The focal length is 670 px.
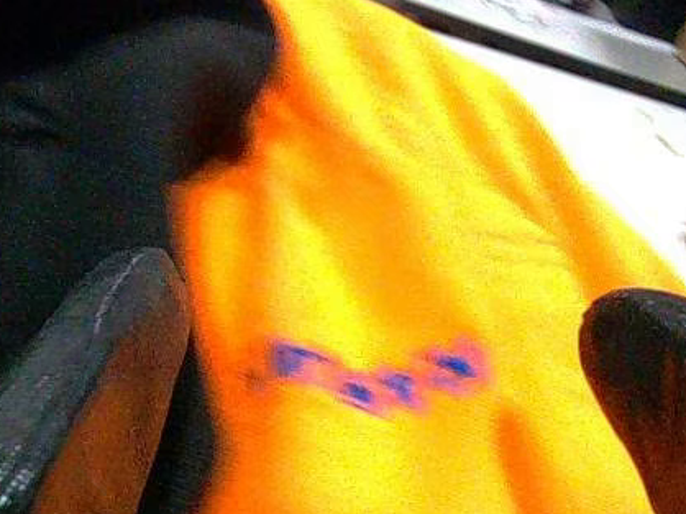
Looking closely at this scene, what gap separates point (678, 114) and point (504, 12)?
0.942ft

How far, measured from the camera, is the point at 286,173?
190 millimetres

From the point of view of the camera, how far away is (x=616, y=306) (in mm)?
93

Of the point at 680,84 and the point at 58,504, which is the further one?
the point at 680,84

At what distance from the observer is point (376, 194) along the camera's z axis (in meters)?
0.18

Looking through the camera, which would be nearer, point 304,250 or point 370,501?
point 370,501

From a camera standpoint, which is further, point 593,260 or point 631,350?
point 593,260

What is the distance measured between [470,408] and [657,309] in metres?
0.07

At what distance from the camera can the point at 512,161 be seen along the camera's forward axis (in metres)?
0.23

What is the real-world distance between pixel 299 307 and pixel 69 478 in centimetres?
9.0

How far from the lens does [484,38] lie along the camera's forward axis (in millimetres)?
791

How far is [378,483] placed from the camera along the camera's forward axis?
12.2cm

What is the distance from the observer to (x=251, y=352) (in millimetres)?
141

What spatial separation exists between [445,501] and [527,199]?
12.4 centimetres

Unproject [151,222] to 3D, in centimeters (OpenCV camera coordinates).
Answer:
(-4.0, -0.7, 13.8)

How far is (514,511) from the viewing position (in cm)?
12.9

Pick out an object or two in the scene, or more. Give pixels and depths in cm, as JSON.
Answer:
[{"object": "orange shirt", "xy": [376, 227], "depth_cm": 17.7}]

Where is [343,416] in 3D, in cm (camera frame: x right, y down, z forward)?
(0.0, 3.1, 12.9)
